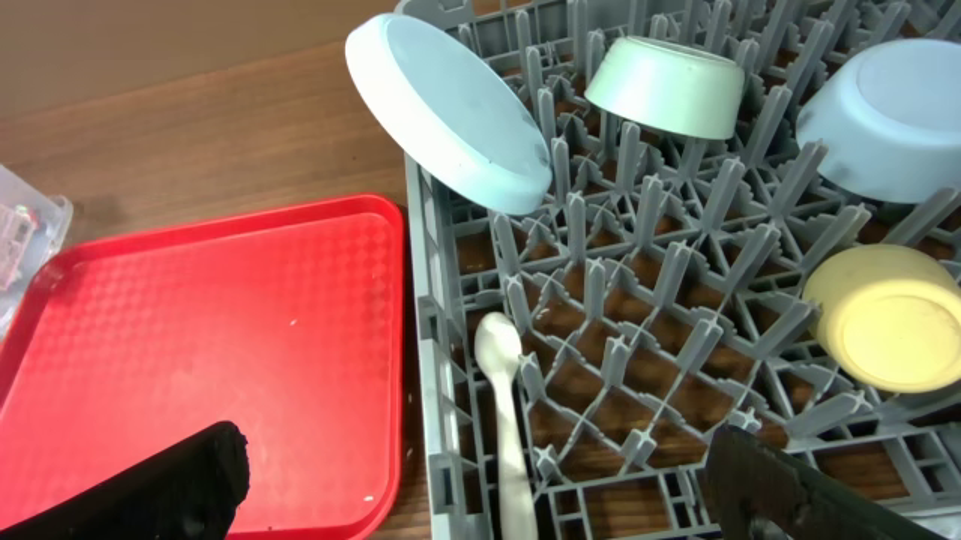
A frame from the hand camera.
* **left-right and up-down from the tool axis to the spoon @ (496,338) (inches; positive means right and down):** (+0.5, +4.7)
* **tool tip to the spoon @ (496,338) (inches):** 10.1
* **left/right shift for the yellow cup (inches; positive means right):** +7.9
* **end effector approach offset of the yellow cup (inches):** 5.5
